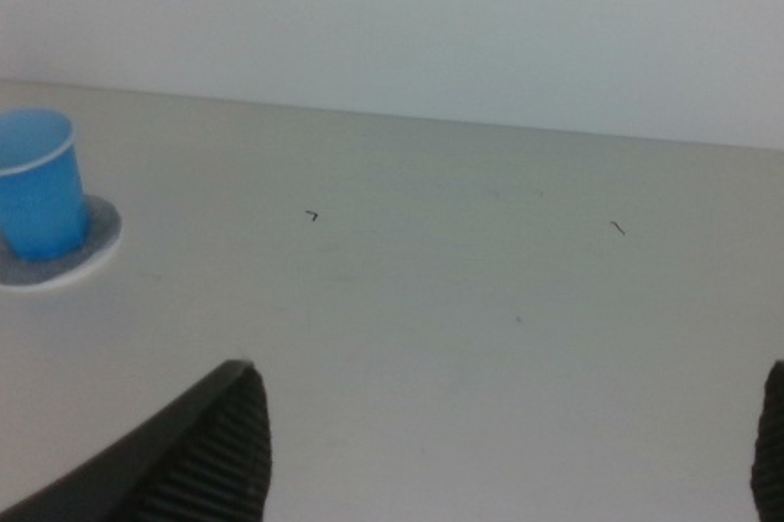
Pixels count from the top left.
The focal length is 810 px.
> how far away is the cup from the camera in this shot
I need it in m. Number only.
0.462
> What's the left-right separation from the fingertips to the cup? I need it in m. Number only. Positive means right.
-0.263
